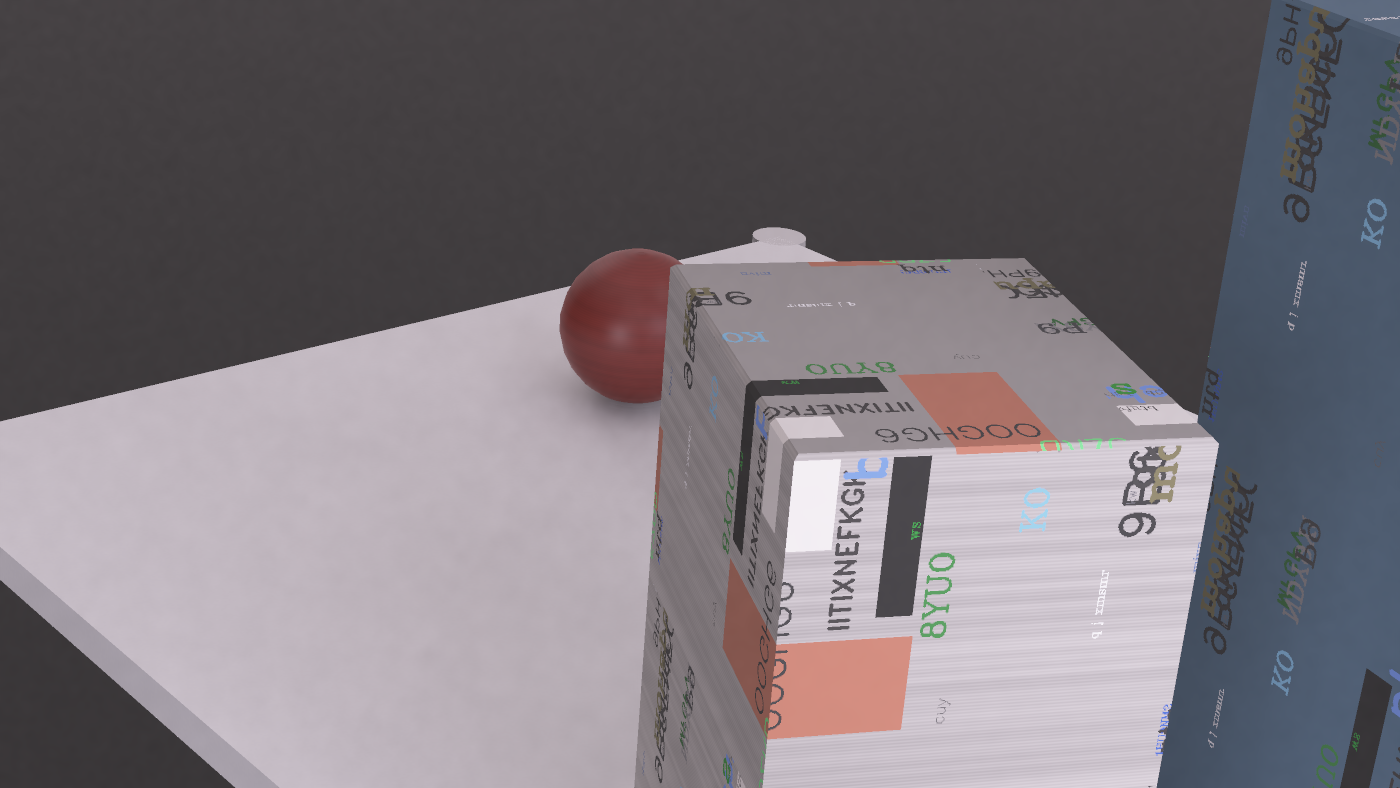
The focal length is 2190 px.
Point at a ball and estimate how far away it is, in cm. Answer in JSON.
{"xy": [619, 324], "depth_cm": 58.6}
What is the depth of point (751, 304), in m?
0.362
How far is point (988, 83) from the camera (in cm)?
323.5
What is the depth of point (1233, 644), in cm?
39.7
